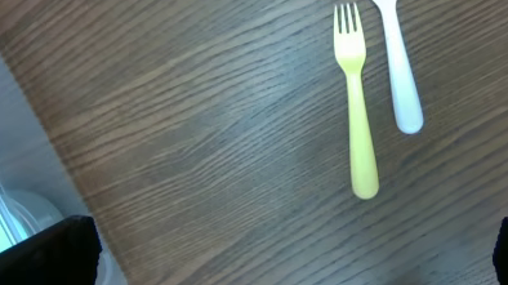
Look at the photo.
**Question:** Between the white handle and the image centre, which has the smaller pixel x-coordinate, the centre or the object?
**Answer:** The centre

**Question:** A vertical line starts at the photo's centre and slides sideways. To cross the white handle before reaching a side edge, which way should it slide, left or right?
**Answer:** Right

